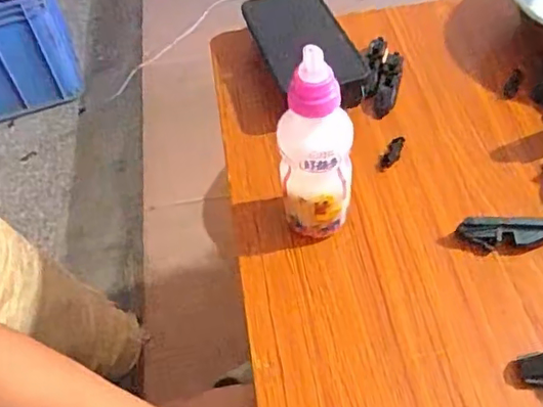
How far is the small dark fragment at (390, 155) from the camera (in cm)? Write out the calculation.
Opposite edges: (403, 137), (381, 170)
Actual size ≈ 3.5 cm
Apparent size = √((403 − 381)² + (170 − 137)²) = 40 px
Focal length ≈ 580 px
Distance = focal length × actual size ÷ apparent size = 580 × 3.5 ÷ 40 = 50.8 cm
